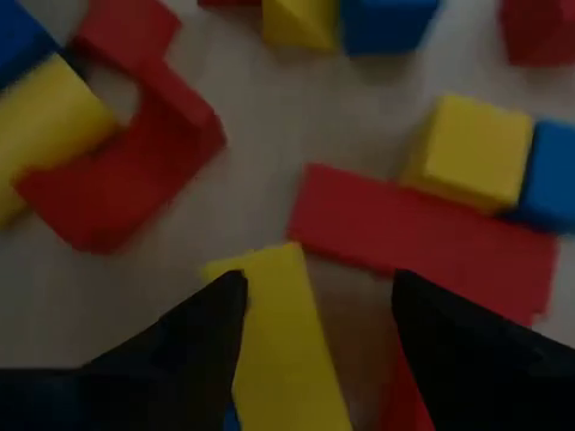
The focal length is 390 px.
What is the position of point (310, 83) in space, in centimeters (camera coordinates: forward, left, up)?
(16.0, -1.0, 5.4)

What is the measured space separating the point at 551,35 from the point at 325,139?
9.0 cm

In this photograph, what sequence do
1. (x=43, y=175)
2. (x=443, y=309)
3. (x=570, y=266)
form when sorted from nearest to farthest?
(x=443, y=309) → (x=43, y=175) → (x=570, y=266)

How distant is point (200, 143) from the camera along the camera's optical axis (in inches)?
5.20

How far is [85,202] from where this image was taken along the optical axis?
4.74 inches

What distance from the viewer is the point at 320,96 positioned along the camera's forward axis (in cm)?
15.9

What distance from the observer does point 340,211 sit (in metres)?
0.135

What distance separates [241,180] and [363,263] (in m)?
0.056

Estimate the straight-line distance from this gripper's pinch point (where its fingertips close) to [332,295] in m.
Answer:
0.036

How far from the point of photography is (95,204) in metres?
0.123

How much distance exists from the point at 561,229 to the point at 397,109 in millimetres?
73

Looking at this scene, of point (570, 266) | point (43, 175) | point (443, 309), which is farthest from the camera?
point (570, 266)

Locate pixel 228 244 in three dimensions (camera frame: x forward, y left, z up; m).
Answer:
(0.147, 0.022, -0.011)

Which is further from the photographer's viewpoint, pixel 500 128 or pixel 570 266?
pixel 570 266

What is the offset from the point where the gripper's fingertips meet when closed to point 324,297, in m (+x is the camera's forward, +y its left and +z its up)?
(0.034, -0.004, -0.010)

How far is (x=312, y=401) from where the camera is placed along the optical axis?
4.27 inches

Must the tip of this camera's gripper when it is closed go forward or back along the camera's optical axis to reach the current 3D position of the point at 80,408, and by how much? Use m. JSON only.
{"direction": "back", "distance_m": 0.075}

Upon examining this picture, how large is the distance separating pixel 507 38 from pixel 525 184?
7.5 centimetres

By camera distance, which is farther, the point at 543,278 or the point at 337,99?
the point at 337,99

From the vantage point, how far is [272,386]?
109 millimetres

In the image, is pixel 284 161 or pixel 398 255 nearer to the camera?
pixel 398 255

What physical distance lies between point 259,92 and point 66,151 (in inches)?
2.95

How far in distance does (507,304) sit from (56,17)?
0.682 feet

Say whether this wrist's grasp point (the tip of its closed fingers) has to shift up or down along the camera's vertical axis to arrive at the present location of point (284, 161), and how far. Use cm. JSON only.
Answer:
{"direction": "up", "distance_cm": 4.2}

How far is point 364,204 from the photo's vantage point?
0.443 ft

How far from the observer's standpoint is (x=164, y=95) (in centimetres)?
12.6

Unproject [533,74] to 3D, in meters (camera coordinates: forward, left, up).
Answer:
(0.162, -0.103, 0.059)
